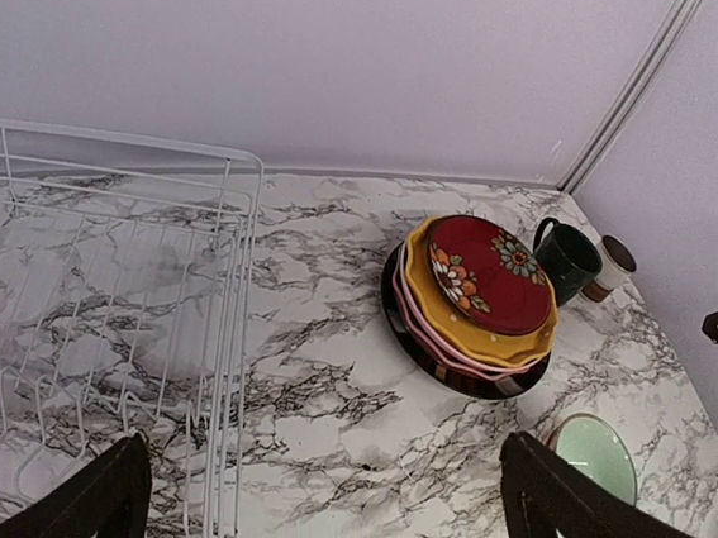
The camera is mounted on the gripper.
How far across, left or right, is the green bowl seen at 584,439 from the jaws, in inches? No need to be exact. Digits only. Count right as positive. +10
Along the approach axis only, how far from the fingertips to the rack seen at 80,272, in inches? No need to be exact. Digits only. 11
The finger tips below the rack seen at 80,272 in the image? yep
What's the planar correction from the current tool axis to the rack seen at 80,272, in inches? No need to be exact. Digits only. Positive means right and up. (-10, -4)
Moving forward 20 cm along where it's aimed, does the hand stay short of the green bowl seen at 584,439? nope
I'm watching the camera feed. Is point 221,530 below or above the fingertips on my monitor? below
